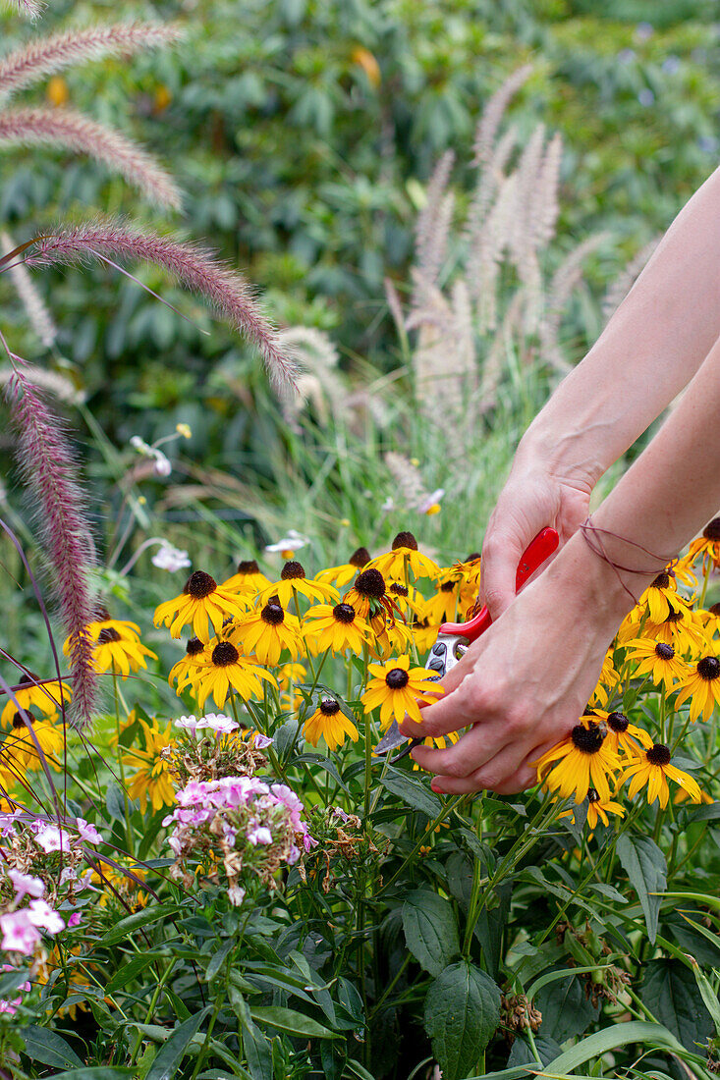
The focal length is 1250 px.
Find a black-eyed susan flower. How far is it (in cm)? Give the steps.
Position in the image: (200, 607)
Edges: (154, 618), (240, 597)
Size in the image = sqrt((240 - 154)**2 + (618 - 597)**2) = 89 px
Physical size ~ 5.5 cm
Distance from the camera = focal length * physical size / size in the image = 1250 * 5.5 / 89 = 77.2 cm
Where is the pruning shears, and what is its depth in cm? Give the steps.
Position in the image: (465, 636)
Edges: (376, 753), (549, 528)
Size in the image = sqrt((549 - 376)**2 + (753 - 528)**2) = 284 px
Physical size ~ 18.4 cm
Distance from the camera = focal length * physical size / size in the image = 1250 * 18.4 / 284 = 81.0 cm
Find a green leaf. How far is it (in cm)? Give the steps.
Position in the image: (644, 875)
Edges: (635, 836), (654, 942)
Size in the image = sqrt((654 - 635)**2 + (942 - 836)**2) = 108 px
Physical size ~ 6.3 cm
Distance from the camera = focal length * physical size / size in the image = 1250 * 6.3 / 108 = 72.9 cm
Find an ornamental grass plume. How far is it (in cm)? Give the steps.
Position in the image: (181, 268)
Edges: (62, 227), (293, 358)
Size in the image = sqrt((293 - 62)**2 + (358 - 227)**2) = 266 px
Physical size ~ 15.8 cm
Distance from the camera = focal length * physical size / size in the image = 1250 * 15.8 / 266 = 74.2 cm
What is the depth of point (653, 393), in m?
0.856
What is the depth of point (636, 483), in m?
0.688
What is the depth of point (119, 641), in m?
0.856
